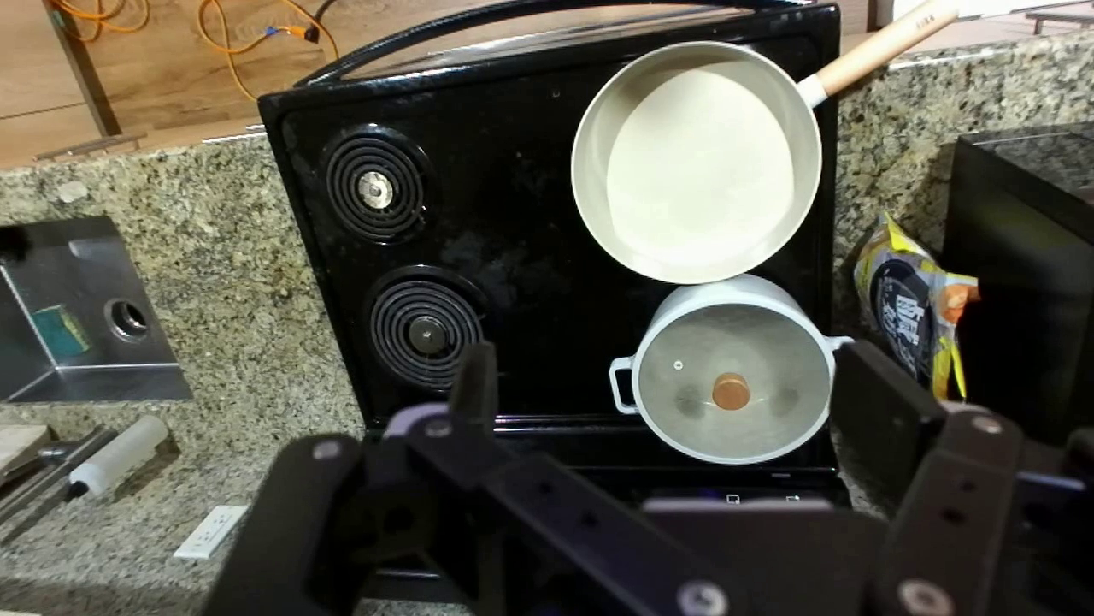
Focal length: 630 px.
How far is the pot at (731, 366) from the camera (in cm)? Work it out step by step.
Actual size: about 26.0 cm
Opposite edges: (655, 315), (815, 434)
Size in pixels = sqrt((815 - 655)^2 + (434 - 315)^2) = 199 px
Depth = focal length * actual size / size in pixels = 630 * 26.0 / 199 = 82.3 cm
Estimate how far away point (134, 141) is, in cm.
125.5
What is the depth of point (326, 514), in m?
0.09
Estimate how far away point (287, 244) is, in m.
1.02
